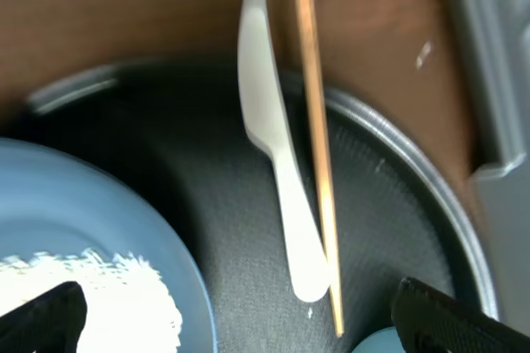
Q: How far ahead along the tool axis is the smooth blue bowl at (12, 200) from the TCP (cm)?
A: 8.0 cm.
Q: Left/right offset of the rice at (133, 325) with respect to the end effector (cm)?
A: 6.2 cm left.
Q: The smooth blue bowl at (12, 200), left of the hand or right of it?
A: Left.
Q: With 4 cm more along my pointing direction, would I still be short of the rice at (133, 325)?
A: Yep.
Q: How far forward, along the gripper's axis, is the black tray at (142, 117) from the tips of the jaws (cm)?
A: 11.4 cm.
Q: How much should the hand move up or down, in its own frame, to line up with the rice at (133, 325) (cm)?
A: 8.7 cm down.
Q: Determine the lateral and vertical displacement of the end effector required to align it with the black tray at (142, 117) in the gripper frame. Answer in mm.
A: 56 mm left, 23 mm up.
